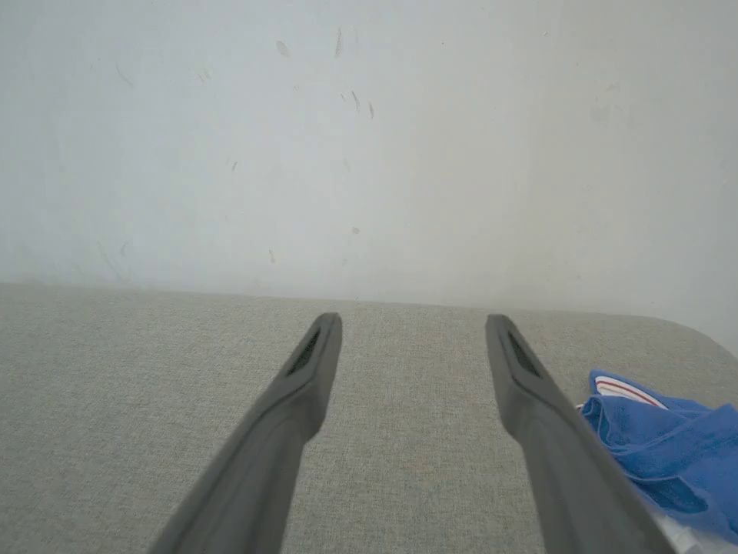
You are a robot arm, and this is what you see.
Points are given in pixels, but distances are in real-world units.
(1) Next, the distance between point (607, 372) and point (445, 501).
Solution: 17.4 cm or so.
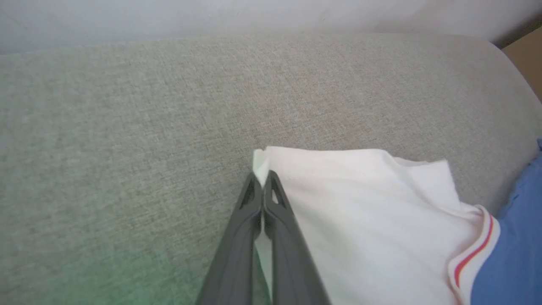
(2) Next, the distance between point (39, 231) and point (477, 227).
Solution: 23.5 cm or so.
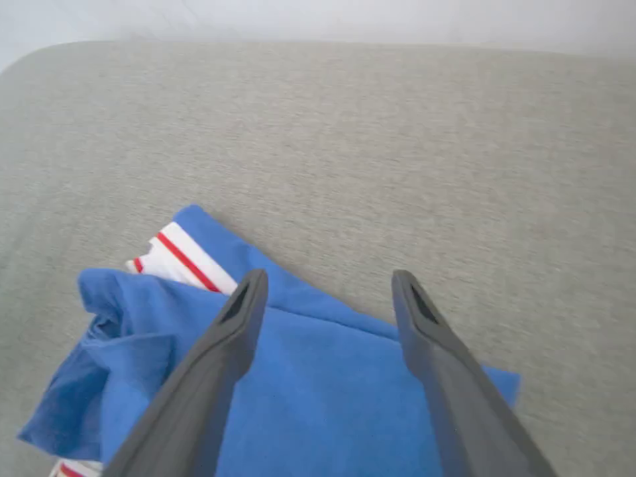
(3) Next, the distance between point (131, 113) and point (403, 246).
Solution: 29.0 cm or so.
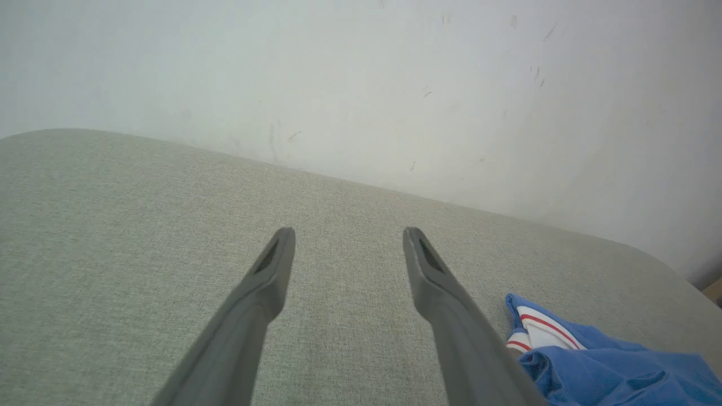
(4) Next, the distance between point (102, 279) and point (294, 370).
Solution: 13.6 cm or so.
